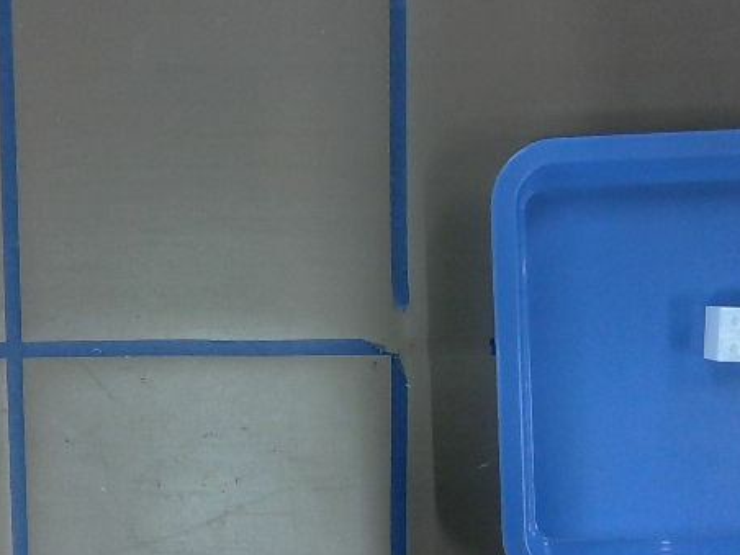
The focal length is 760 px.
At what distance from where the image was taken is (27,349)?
0.468 metres

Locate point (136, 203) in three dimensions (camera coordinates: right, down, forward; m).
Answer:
(-0.145, -0.046, 0.468)

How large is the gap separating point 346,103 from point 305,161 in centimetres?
4.3

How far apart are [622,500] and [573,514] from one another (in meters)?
0.032

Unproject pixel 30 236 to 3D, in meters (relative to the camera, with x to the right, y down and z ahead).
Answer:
(-0.212, -0.026, 0.468)

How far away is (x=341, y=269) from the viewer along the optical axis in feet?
1.540

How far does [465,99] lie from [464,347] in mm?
152

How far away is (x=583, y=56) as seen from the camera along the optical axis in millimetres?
469

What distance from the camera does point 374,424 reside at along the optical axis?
0.471m

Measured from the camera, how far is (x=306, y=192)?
18.46 inches

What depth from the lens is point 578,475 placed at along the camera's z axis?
47.0 centimetres

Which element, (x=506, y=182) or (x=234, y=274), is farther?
(x=234, y=274)

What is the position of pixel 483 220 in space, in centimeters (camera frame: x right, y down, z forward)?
(6.9, -3.5, 47.0)

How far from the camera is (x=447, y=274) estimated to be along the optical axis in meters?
0.470

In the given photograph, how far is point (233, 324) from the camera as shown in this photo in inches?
18.48

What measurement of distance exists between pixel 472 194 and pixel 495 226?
0.040m

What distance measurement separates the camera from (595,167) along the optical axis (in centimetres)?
44.8

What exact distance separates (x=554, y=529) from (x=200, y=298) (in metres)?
0.263

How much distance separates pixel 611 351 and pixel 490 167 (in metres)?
0.135

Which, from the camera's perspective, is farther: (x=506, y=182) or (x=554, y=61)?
(x=554, y=61)
